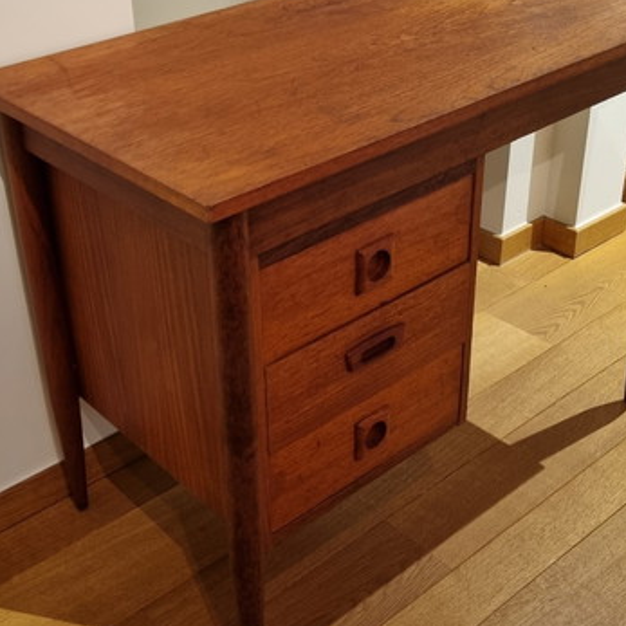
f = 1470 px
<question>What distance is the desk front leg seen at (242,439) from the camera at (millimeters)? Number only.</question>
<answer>1902</answer>
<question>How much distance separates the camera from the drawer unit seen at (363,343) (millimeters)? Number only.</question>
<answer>2053</answer>
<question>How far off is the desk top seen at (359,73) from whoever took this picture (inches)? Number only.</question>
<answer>80</answer>
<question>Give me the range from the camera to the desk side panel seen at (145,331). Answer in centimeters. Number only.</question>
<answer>209</answer>
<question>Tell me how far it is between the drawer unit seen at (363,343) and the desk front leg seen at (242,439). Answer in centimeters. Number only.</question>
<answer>25</answer>
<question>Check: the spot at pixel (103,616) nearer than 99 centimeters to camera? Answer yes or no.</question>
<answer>No</answer>
